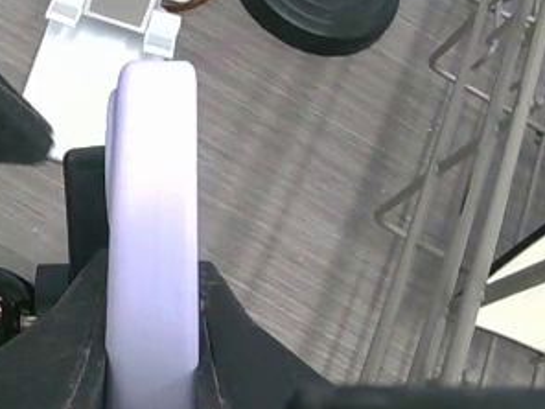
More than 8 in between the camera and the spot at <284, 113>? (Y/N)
Y

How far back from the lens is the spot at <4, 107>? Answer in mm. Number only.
183

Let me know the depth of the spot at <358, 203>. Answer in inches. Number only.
16.4

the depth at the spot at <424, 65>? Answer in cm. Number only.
47.3

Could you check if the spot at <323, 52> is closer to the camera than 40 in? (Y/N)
Y

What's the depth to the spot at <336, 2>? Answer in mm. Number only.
440

